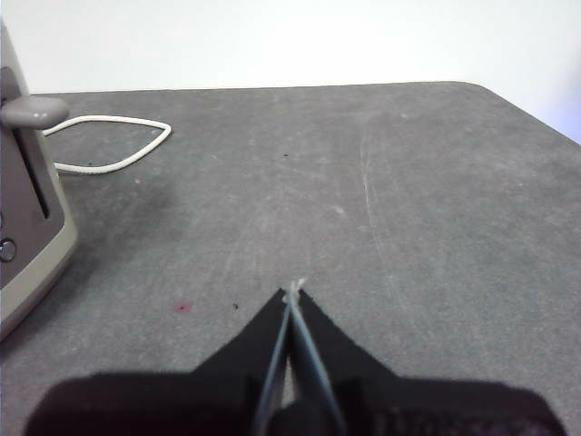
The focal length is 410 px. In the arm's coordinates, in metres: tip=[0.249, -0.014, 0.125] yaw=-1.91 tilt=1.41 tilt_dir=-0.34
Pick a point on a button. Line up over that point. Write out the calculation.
Button: pixel (6, 245)
Where the gripper would land: below the image
Error right in the image ≈ -0.169 m
Error up in the image ≈ 0.096 m
Image right, in the arm's axes = (cos(yaw), sin(yaw)) = (cos(-1.91), sin(-1.91)) = (-0.333, -0.943)
Image up, in the arm's axes = (-sin(yaw), cos(yaw)) = (0.943, -0.333)
Move = error right · image right + error up · image up = -0.169 · (-0.333, -0.943) + 0.096 · (0.943, -0.333) = (0.147, 0.127) m
New position = tip + move = (0.249, -0.014) + (0.147, 0.127) = (0.396, 0.113) m
Distance to move = √(0.147² + 0.127²) = 0.194 m
Lined up before the move (within 0.02 m)? 0.194 ≥ 0.02, so no
